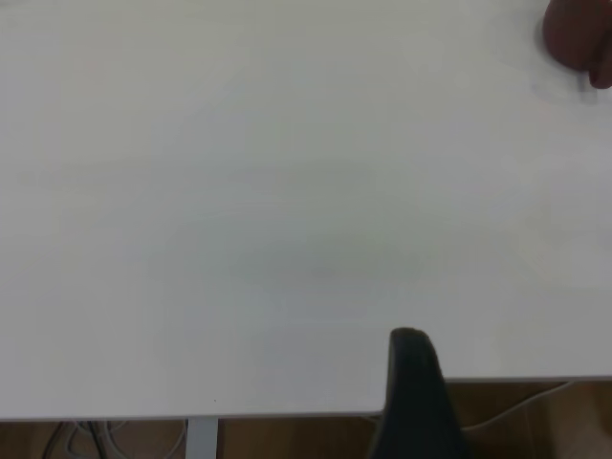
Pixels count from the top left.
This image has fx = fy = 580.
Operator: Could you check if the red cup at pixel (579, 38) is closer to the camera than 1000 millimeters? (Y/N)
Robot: Y
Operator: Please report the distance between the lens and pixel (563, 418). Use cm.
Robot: 124.5 centimeters
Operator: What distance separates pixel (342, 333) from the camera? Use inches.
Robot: 18.6 inches
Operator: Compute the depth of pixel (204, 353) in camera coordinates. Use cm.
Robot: 46.7 centimeters
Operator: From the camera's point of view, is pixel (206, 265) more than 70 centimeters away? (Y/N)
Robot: N
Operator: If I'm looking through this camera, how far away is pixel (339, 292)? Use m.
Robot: 0.486 meters
